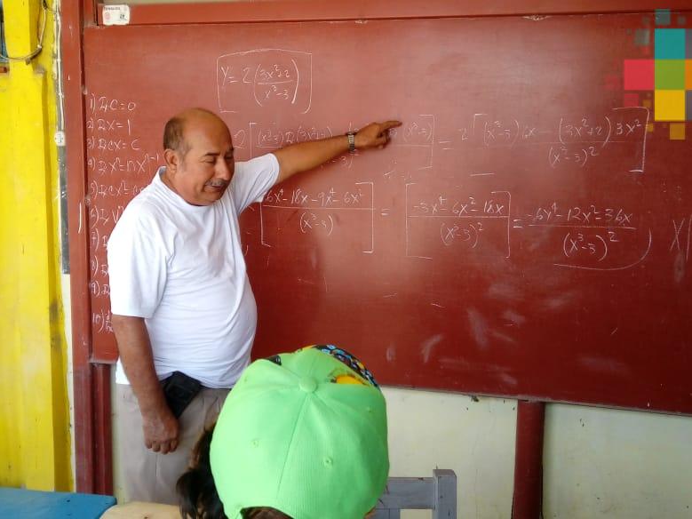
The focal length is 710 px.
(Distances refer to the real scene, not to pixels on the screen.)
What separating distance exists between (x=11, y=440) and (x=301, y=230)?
1759 millimetres

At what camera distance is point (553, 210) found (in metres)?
2.49

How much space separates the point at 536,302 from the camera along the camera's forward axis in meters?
2.56

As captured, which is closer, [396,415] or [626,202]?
[626,202]

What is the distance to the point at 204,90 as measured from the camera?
2.74 meters

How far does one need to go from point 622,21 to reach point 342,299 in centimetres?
136

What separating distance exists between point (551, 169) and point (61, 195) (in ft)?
6.58

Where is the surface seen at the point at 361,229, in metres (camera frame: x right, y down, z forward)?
(0.06, -0.11, 2.67)

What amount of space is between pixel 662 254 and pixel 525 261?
17.4 inches

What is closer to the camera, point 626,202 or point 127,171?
point 626,202

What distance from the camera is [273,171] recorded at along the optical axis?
2.57m

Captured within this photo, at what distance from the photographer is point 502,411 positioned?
2.74m

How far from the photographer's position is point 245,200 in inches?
100

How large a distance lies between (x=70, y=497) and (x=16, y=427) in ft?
5.94

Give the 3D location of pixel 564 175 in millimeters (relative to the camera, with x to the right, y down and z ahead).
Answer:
(748, -288, 2466)

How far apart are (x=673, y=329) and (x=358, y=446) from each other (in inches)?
72.6

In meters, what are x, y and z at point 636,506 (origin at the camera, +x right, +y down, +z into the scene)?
(1.07, 0.91, 2.66)

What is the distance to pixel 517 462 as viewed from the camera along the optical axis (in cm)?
268

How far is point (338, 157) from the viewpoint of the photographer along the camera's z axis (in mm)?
2645

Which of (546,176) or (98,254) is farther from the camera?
(98,254)

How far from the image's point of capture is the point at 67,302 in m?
3.10
